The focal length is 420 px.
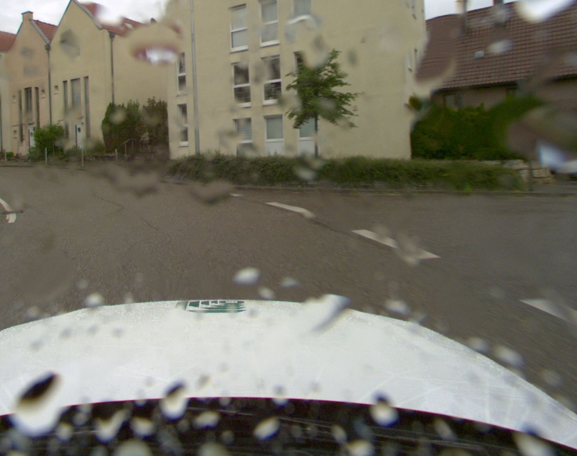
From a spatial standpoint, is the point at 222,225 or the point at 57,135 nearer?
the point at 222,225

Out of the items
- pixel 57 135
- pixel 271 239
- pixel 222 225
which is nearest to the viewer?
pixel 271 239

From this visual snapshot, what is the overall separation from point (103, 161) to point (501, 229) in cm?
2048

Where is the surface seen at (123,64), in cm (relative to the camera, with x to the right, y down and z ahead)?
(-1058, -1016, 2453)

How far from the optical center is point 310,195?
10966 millimetres

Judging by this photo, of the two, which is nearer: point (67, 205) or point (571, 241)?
point (571, 241)

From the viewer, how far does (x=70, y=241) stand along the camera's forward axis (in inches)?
247

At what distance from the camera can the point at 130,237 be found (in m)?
6.67

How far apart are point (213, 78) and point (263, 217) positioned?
14659 millimetres

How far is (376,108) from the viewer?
17809mm

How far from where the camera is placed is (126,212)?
338 inches

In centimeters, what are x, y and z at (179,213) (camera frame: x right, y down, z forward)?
(-223, -25, 844)

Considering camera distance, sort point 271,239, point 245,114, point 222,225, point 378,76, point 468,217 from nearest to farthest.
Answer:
point 271,239, point 222,225, point 468,217, point 378,76, point 245,114

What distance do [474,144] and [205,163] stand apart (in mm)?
10292

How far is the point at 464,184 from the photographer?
12.8 meters

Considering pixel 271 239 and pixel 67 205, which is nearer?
pixel 271 239

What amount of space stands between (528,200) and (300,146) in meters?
9.77

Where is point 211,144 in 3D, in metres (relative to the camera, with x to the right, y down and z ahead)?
(-3.95, -4.13, 21.10)

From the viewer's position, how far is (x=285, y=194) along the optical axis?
1113 centimetres

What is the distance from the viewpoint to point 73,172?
1764cm

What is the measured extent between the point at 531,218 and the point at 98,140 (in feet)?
71.8

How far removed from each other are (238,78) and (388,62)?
8867 millimetres

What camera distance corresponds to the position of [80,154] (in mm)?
23535
